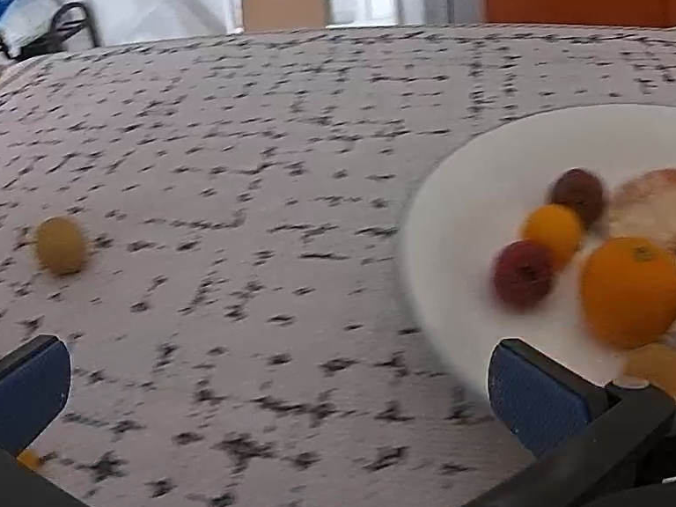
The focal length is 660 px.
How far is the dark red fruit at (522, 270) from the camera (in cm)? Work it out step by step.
Actual span ≈ 2.4 cm
Opposite edges: (522, 240), (522, 310)
Span in the image = 310 − 240 = 70 px
Distance from the camera = focal length × actual span / span in the image = 660 × 2.4 / 70 = 22.6 cm
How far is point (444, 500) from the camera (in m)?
0.167
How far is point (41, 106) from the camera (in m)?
0.485
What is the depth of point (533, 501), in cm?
6.1
